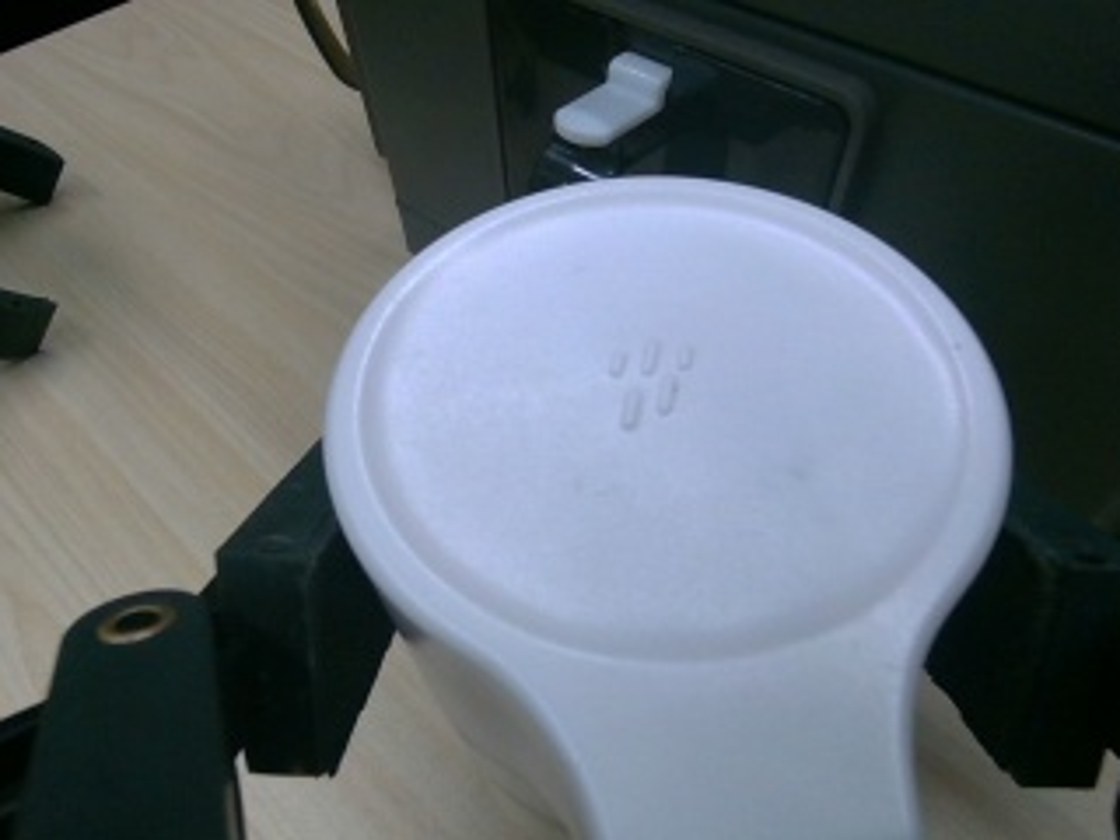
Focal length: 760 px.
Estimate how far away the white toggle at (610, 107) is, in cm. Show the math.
Real size: about 2.0 cm
Opposite edges: (572, 142), (659, 65)
Size in the image = sqrt((659 - 572)^2 + (142 - 65)^2) = 116 px
Depth = focal length * real size / size in the image = 760 * 2.0 / 116 = 13.1 cm
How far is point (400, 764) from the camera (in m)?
0.17
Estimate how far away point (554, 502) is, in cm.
6.7
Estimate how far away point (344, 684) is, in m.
0.07
